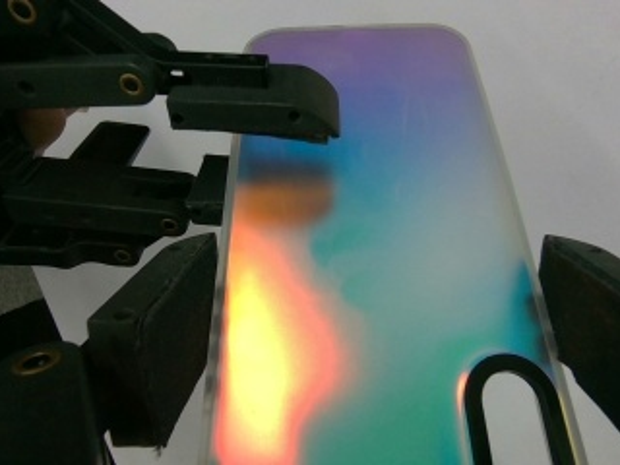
nearer item, the plate at (x=376, y=254) vs pixel (x=582, y=196):
The plate at (x=376, y=254)
nearer item, pixel (x=142, y=28) vs pixel (x=527, y=204):
Pixel (x=527, y=204)
nearer item, pixel (x=378, y=146) vs pixel (x=615, y=374):
Pixel (x=615, y=374)
